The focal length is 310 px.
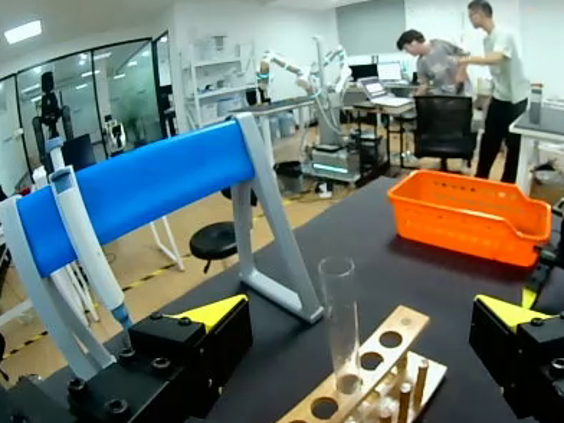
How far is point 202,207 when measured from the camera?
289.4cm

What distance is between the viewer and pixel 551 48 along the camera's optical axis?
2767mm

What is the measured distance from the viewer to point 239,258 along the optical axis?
1.588 feet

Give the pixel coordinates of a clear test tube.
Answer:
(340, 324)

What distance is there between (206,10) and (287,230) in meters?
5.009

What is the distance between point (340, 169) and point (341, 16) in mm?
4638

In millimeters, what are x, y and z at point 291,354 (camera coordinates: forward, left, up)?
(357, -4, -180)

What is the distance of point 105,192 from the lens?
250 millimetres

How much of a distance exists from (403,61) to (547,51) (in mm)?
2730

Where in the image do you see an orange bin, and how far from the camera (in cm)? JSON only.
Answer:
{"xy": [466, 219], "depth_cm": 41.4}

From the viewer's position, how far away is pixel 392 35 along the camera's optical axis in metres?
4.858

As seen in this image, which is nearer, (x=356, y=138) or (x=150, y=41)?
(x=356, y=138)

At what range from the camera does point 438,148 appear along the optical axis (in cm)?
210.8

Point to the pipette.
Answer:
[87,261]

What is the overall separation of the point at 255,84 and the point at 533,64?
466.2 centimetres

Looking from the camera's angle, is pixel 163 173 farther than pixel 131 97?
No

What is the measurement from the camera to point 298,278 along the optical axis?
1.256 feet

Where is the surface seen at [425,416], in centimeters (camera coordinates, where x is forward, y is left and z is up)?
(23.6, -12.8, -21.5)

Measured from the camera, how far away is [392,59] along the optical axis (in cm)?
508.5

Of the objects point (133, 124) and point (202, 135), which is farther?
point (133, 124)
